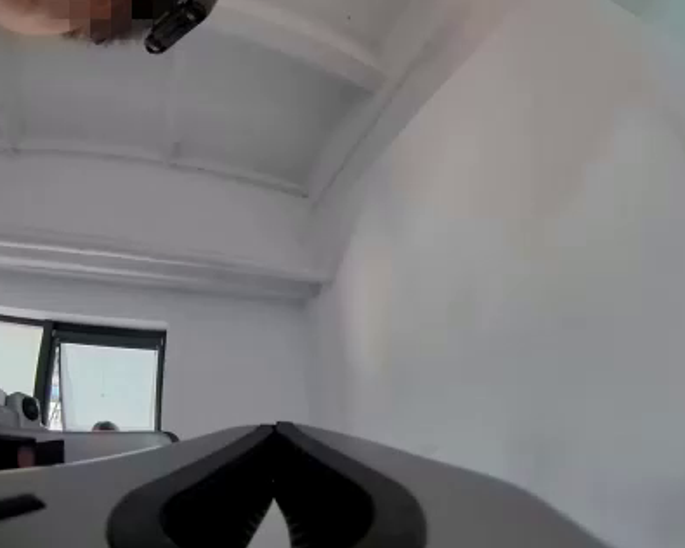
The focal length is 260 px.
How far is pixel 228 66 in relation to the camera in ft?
4.850

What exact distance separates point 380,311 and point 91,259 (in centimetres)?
166.1

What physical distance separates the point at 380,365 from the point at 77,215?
2.222 m

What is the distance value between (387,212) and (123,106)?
2084mm

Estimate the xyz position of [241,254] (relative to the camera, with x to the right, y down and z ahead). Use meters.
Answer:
(-0.745, -0.160, 1.863)

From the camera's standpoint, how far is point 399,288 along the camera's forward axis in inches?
51.55

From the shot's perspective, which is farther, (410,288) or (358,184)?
(358,184)

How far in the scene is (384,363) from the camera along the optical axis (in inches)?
51.71

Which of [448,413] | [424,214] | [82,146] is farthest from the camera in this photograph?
[82,146]

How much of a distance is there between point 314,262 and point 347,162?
82.3 cm

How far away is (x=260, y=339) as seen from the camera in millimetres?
1817

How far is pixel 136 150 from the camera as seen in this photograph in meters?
1.692

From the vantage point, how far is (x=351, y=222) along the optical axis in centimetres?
172.1

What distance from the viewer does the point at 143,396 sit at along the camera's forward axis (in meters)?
1.425

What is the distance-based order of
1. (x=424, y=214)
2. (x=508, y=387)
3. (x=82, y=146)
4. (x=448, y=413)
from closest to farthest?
(x=508, y=387) → (x=448, y=413) → (x=424, y=214) → (x=82, y=146)

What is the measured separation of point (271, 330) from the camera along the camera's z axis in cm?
189.5

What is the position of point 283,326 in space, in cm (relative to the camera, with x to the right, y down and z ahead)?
(-45.1, 41.1, 196.8)

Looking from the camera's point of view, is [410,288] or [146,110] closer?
[410,288]

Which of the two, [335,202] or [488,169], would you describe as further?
[335,202]

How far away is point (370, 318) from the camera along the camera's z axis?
145.3 centimetres

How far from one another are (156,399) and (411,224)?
1927 mm

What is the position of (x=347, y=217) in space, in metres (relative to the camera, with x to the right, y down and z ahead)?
(0.039, -0.375, 1.761)

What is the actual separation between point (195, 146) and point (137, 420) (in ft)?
7.476
